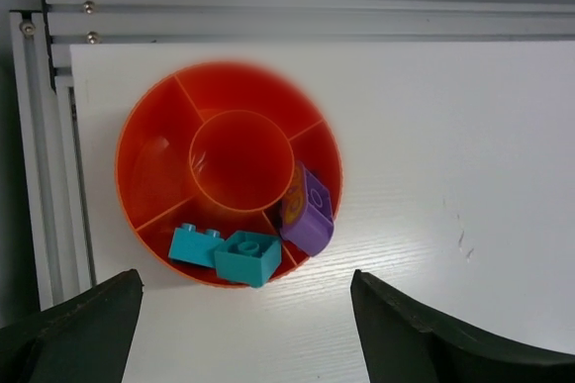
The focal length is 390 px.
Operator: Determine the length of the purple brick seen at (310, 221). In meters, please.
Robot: About 0.055 meters.
